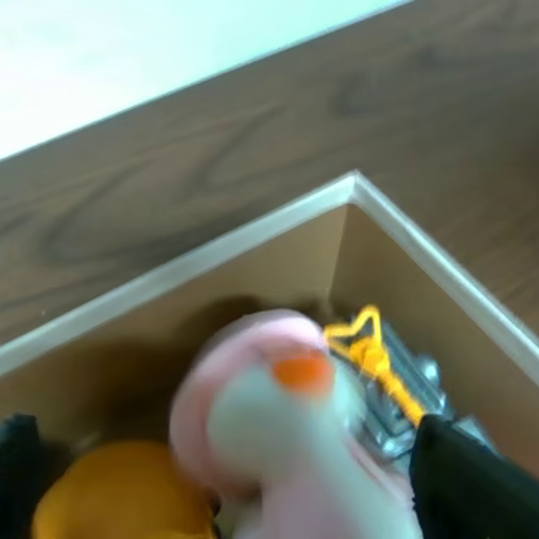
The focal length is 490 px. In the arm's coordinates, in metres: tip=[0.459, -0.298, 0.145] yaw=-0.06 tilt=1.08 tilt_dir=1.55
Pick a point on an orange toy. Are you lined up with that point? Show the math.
Orange toy: pixel (122, 496)
Spot straight below the gripper: (233, 516)
Gap right in the picture ≈ -0.039 m
Gap up in the picture ≈ 0.006 m
Picture right, in the arm's axes = (cos(yaw), sin(yaw)) = (cos(-0.06), sin(-0.06)) = (0.998, -0.060)
Picture up, in the arm's axes = (-sin(yaw), cos(yaw)) = (0.060, 0.998)
Move = gap right · picture right + gap up · picture up = -0.039 · (0.998, -0.060) + 0.006 · (0.060, 0.998) = (-0.039, 0.008) m
Goal = tip + move = (0.459, -0.298) + (-0.039, 0.008) = (0.420, -0.290) m
Length of the move = √((-0.039)² + 0.008²) = 0.040 m
Lined up (within 0.02 m)? 0.040 ≥ 0.02, so no
